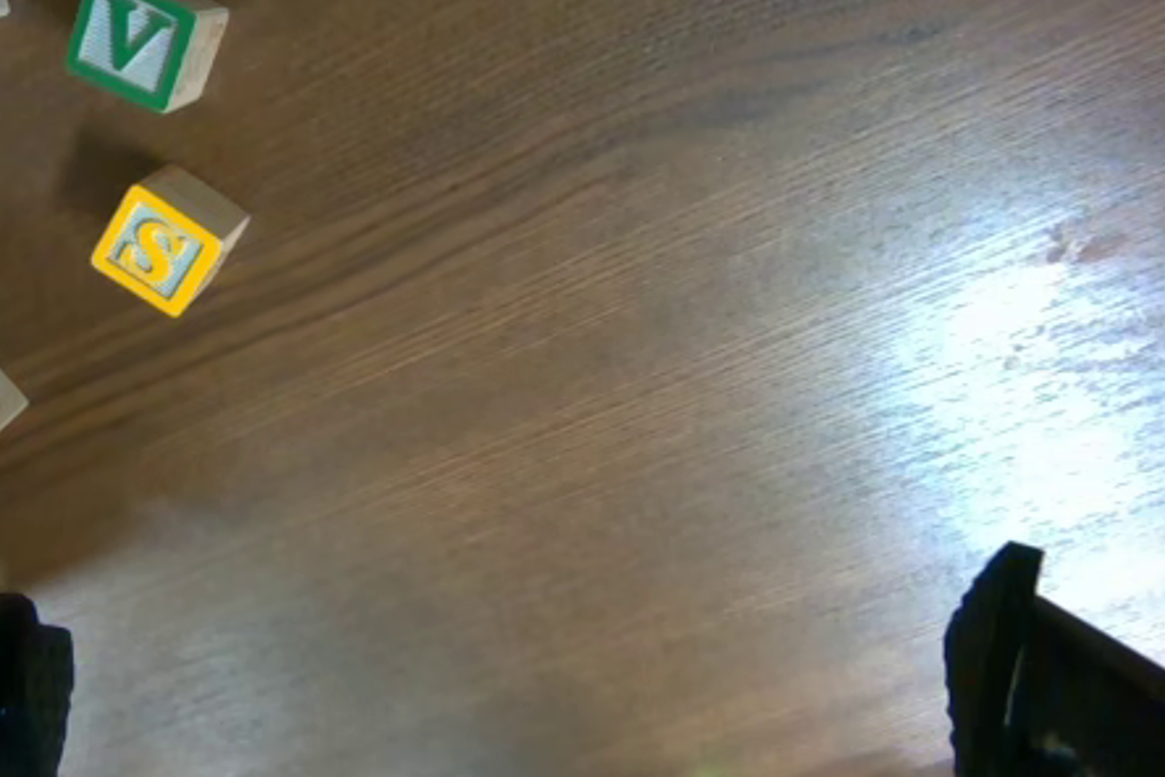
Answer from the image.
open gripper how much for the yellow-faced cube near (177, 224)?
(A) 9.4 cm
(B) 1.9 cm
(C) 3.2 cm
(D) 5.5 cm
(C)
If I'm looking through this camera, how far away is the green-faced cube near (148, 24)?
(A) 22.6 cm
(B) 10.7 cm
(A)
How long would a straight line from the green-faced cube near (148, 24) to the yellow-faced cube near (177, 224) be?
(A) 3.6 cm
(B) 5.5 cm
(B)
